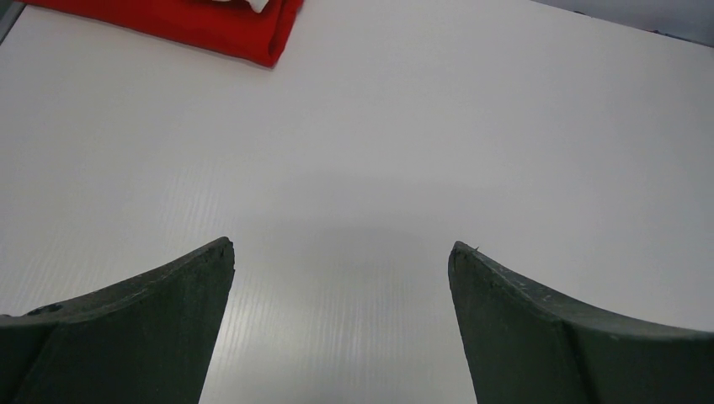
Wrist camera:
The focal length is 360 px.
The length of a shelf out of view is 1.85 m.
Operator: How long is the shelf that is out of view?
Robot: 1.85 m
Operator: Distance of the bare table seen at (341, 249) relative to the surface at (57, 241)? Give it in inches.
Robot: 9.0 in
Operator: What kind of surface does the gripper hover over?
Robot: It hovers over a smooth, pale, slightly shiny tabletop.
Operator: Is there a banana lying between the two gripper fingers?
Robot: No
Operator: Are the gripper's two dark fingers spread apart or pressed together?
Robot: Spread apart
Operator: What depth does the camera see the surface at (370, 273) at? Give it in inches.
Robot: 12.7 in
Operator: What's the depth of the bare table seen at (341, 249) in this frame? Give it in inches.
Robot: 12.9 in
